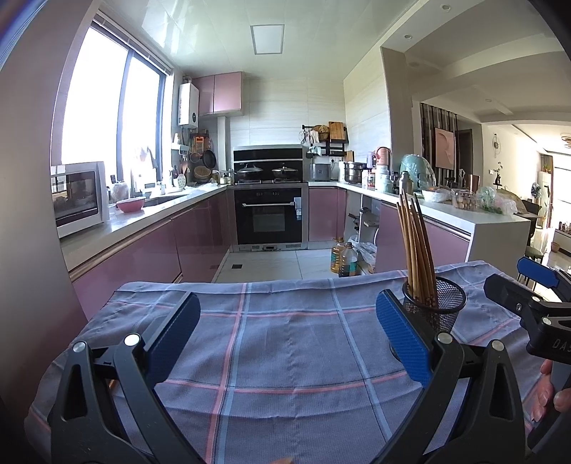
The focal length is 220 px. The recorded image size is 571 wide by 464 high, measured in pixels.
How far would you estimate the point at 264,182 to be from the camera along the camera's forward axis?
95.48 inches

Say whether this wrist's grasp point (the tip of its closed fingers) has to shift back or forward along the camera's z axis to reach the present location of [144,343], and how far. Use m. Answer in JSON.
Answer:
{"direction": "back", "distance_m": 0.068}

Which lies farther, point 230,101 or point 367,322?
point 230,101

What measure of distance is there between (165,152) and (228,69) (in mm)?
1304

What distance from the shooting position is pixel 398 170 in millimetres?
1735

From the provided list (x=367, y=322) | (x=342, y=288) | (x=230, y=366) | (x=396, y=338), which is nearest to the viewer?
(x=396, y=338)

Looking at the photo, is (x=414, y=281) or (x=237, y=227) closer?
(x=414, y=281)

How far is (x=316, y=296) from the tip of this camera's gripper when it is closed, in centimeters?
28.0

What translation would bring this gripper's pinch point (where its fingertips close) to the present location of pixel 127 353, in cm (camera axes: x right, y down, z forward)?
(-5.6, 0.8, -7.9)

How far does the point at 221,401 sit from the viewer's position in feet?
0.592

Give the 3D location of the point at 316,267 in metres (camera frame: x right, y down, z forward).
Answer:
(0.283, 0.365, 2.164)

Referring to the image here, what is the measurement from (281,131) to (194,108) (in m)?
1.186

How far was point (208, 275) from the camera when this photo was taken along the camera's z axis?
1.658m

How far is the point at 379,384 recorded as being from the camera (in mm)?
197

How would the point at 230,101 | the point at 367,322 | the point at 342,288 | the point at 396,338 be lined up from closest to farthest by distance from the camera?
the point at 396,338
the point at 367,322
the point at 342,288
the point at 230,101

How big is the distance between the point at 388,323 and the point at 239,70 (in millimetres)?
3028

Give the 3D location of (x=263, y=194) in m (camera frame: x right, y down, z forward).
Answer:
(-0.270, -0.403, 2.395)

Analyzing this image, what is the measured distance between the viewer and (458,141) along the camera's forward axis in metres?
2.924

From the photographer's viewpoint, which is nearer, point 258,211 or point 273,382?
point 273,382

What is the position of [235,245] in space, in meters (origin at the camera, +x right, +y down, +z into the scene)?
(-0.616, 0.174, 2.537)

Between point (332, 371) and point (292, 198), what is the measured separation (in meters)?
2.255

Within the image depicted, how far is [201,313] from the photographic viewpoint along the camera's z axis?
1.109 feet

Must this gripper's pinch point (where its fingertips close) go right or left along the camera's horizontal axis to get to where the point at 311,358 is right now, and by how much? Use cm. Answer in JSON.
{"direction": "right", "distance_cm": 3.1}

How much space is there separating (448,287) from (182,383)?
1.194 ft

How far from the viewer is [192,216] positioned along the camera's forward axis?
53.95 inches

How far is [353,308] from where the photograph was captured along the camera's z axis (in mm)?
355

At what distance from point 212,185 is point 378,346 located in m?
2.369
